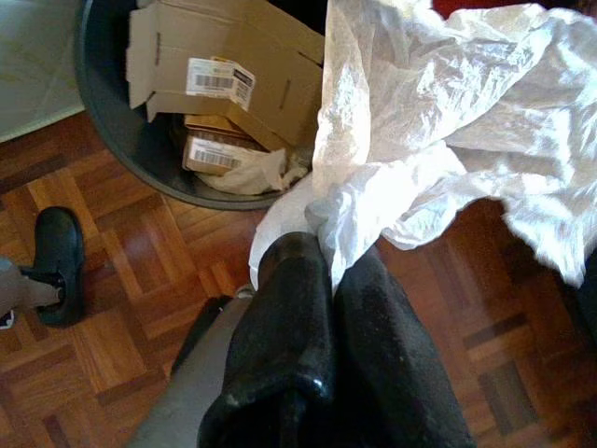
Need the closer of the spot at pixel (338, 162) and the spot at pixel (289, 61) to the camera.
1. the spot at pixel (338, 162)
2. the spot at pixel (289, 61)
1
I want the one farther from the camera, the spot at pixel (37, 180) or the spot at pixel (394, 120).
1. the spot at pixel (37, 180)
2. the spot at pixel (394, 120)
1
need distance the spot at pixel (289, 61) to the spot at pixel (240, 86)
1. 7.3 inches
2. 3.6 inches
2
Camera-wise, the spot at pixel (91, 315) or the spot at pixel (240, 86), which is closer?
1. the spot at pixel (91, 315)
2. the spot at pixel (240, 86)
2
